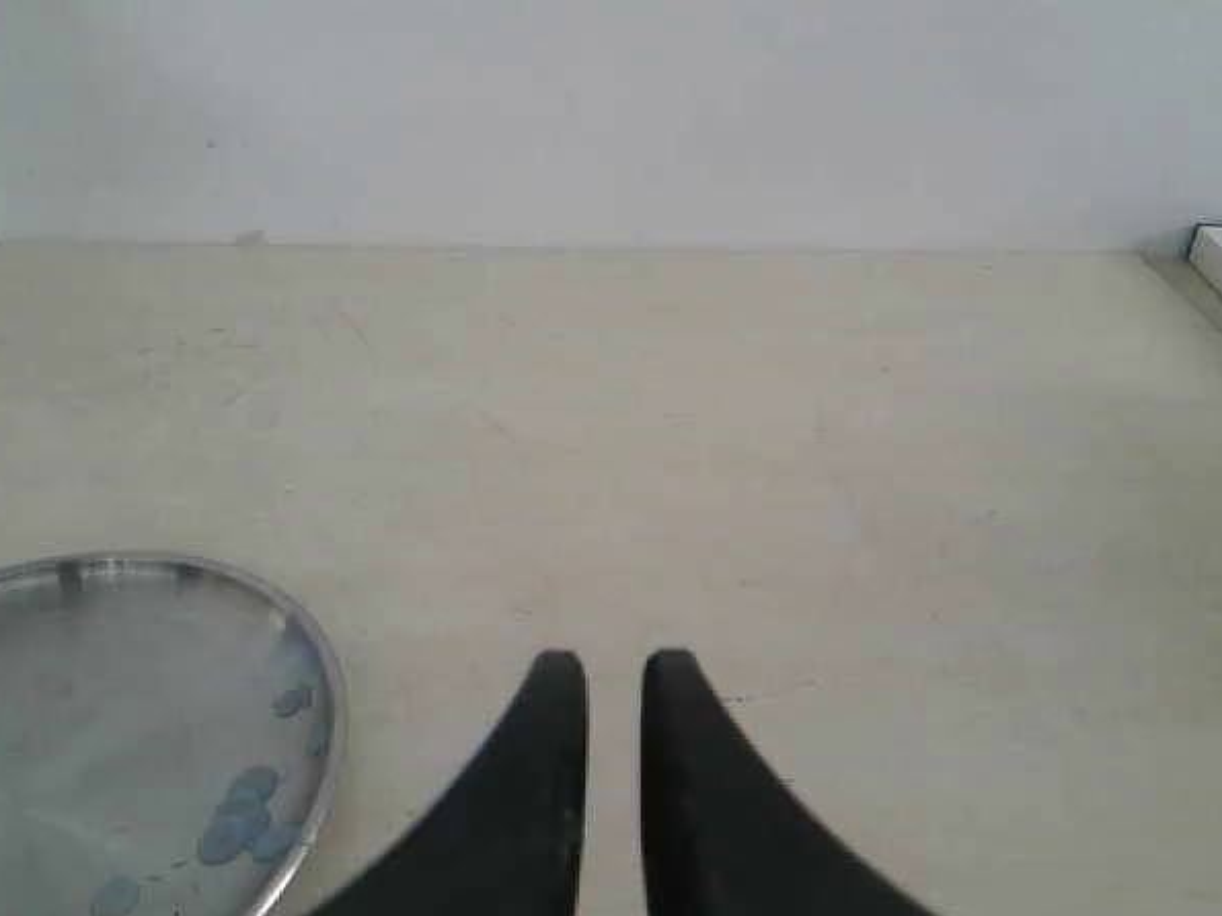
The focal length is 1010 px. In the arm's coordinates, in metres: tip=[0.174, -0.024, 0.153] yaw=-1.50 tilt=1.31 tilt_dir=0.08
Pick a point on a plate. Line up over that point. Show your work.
Plate: at (97, 680)
Spot straight below the gripper: below the picture
Offset right in the picture ≈ -0.180 m
Offset up in the picture ≈ 0.161 m
Picture right, in the arm's axes = (cos(yaw), sin(yaw)) = (cos(-1.50), sin(-1.50)) = (0.071, -0.997)
Picture up, in the arm's axes = (-sin(yaw), cos(yaw)) = (0.997, 0.071)
Move = offset right × picture right + offset up × picture up = -0.180 × (0.071, -0.997) + 0.161 × (0.997, 0.071) = (0.148, 0.191) m
Goal = tip + move = (0.174, -0.024) + (0.148, 0.191) = (0.322, 0.167) m
Length of the move = √(0.148² + 0.191²) = 0.242 m
Lined up before the move (within 0.02 m)? 0.242 ≥ 0.02, so no
